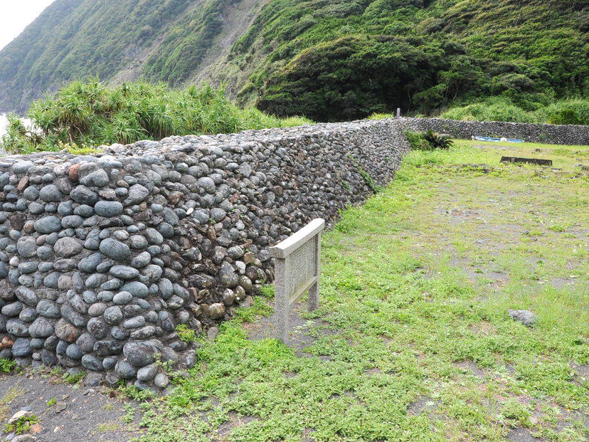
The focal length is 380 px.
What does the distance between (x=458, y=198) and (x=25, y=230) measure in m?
8.47

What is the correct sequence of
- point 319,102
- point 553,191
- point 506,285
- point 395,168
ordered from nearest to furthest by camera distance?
point 506,285 < point 553,191 < point 395,168 < point 319,102

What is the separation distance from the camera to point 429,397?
2.72 m

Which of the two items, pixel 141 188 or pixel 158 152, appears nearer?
pixel 141 188

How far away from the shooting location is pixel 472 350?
10.7 ft

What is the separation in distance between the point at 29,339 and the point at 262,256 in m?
2.42

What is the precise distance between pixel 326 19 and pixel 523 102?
92.7 feet

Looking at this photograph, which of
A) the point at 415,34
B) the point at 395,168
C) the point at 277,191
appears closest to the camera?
the point at 277,191

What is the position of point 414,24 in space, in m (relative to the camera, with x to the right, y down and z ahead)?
(13.80, -22.62, 44.50)

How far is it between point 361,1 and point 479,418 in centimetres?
5824

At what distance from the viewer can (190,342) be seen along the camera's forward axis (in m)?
3.26

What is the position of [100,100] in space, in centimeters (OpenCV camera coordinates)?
(-389, -243, 765)

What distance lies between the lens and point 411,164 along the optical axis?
43.5ft

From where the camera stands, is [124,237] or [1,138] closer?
[124,237]

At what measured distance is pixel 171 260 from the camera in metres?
3.43

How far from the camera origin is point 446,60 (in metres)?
35.8

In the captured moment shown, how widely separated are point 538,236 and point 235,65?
55201mm

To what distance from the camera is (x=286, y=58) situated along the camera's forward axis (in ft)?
142

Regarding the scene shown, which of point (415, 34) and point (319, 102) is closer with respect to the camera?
point (319, 102)

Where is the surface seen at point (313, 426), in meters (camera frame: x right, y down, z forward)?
(0.12, 1.31, 2.45)

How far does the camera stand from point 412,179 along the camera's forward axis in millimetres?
11139

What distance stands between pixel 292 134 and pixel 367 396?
534 centimetres

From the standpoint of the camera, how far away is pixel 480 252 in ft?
18.6
